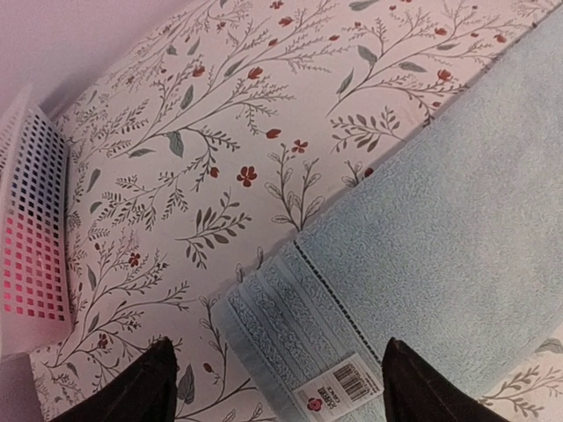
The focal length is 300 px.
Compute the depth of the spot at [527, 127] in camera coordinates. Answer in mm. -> Looking through the camera, the spot at [527, 127] is about 158 millimetres away.
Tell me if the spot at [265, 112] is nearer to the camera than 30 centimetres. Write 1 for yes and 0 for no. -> 1
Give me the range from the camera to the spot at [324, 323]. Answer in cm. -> The camera sees the spot at [324, 323] at a depth of 17.0 centimetres.
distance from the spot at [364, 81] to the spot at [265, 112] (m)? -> A string stretched from the spot at [364, 81] to the spot at [265, 112] would measure 0.085 metres.
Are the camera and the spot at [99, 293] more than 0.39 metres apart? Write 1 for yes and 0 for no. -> 0
